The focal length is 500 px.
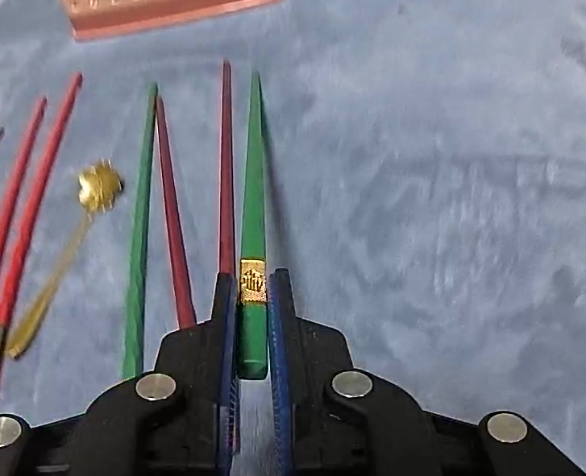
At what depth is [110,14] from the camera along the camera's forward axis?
0.352m

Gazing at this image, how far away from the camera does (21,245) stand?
0.256m

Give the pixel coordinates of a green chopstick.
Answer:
(251,188)

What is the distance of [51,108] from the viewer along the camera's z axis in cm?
32.7

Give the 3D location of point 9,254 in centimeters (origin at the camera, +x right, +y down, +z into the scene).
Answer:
(-16.5, 1.4, 25.9)

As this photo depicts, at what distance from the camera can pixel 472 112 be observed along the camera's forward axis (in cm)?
26.3

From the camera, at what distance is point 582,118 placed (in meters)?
0.247

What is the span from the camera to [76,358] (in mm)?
220

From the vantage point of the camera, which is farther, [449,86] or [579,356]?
[449,86]

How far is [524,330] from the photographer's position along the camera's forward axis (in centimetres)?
19.5

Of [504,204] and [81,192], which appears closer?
[504,204]

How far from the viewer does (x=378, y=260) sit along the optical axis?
225 mm

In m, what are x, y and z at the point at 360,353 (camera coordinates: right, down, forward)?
(0.028, 0.048, 0.204)

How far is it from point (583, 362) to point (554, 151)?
0.379 ft

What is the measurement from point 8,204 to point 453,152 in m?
0.265

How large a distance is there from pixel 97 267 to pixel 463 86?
230 millimetres

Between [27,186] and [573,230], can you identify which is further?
[27,186]

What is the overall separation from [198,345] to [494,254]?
0.166 m
